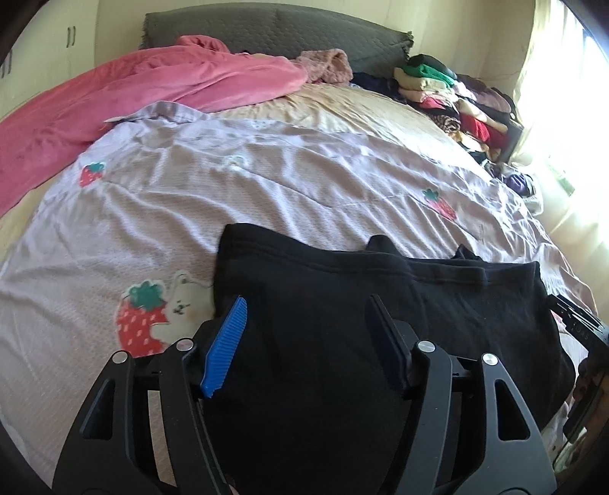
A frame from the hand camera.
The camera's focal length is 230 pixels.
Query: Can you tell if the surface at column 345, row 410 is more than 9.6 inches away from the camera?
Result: no
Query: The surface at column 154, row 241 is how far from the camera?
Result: 7.3 inches
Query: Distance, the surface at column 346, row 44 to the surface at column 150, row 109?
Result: 63.4 inches
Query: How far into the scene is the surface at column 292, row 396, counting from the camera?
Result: 4.3 inches
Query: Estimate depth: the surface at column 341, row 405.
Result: 4.3 inches
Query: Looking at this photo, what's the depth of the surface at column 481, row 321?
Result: 6.8 inches
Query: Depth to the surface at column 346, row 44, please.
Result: 49.4 inches
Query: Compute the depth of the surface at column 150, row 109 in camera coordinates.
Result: 14.9 inches
